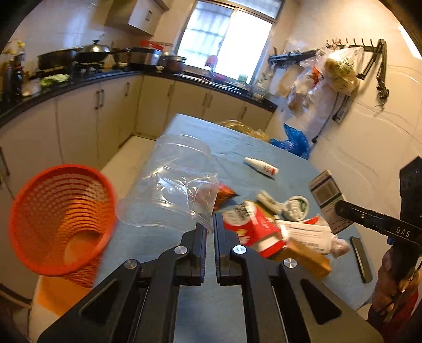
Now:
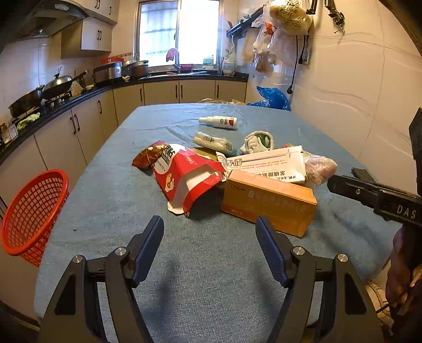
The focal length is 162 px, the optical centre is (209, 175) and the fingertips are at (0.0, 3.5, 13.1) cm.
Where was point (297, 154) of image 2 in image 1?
[328, 234]
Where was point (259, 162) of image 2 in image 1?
[302, 231]
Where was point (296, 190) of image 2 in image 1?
[323, 259]
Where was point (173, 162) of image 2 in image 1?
[250, 222]
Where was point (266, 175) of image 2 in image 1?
[306, 244]
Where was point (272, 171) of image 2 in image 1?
[310, 241]
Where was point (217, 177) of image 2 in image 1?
[281, 244]
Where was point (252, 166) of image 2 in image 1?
[297, 233]
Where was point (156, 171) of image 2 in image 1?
[226, 220]
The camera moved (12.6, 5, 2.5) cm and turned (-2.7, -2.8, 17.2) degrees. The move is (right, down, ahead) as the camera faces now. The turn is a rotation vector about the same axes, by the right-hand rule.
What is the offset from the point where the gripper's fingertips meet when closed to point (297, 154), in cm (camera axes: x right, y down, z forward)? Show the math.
In image 1: (328, 234)
Lens distortion: too large to triangulate
Estimated depth ≈ 17.7 cm
Right of the camera ≈ 10.8 cm
Down from the camera ≈ -2.5 cm
From the fingertips = (right, down, depth) - fingertips = (10.8, -2.5, 17.7) - (0.0, 3.5, 13.1) = (10.8, -6.0, 4.6) cm
Between the fingers? no
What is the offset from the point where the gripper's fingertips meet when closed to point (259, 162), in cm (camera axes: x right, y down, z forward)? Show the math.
In image 1: (302, 231)
Lens distortion: too large to triangulate
Estimated depth ≈ 20.1 cm
Right of the camera ≈ 6.4 cm
Down from the camera ≈ -1.6 cm
From the fingertips = (right, down, depth) - fingertips = (6.4, -1.6, 20.1) - (0.0, 3.5, 13.1) = (6.4, -5.1, 7.0) cm
Between the fingers? no
